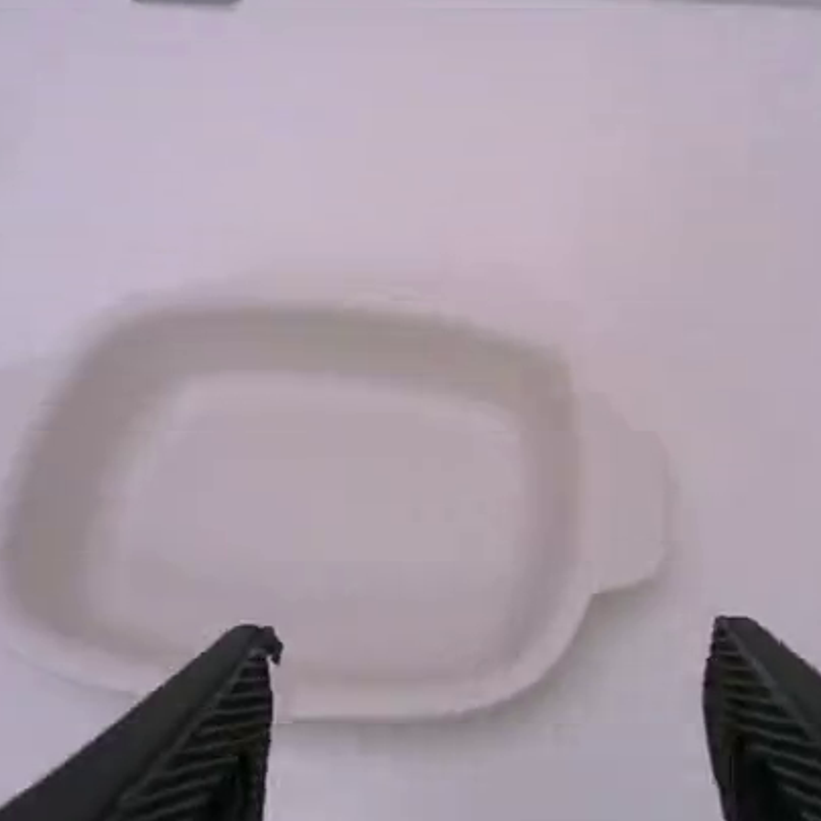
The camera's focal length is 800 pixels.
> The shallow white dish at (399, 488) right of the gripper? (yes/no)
No.
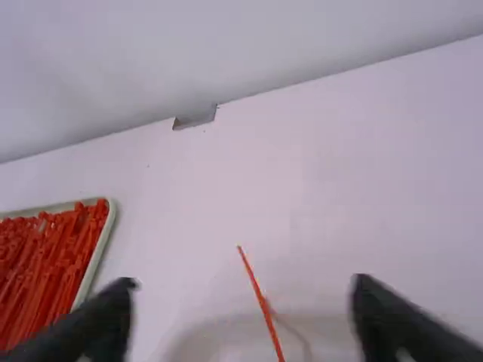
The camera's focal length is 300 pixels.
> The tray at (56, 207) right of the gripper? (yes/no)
No.
